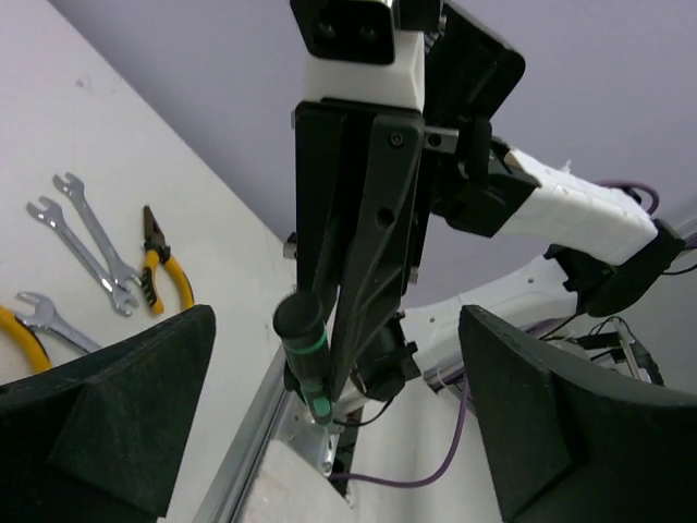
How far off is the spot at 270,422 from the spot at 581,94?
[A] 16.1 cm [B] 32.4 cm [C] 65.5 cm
[C] 65.5 cm
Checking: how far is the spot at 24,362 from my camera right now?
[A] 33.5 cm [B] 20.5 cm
[A] 33.5 cm
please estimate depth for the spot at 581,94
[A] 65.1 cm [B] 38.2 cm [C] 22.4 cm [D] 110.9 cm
[A] 65.1 cm
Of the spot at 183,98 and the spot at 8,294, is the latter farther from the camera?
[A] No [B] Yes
[A] No
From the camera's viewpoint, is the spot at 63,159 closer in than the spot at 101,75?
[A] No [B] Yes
[B] Yes
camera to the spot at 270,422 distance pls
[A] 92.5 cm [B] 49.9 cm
[B] 49.9 cm
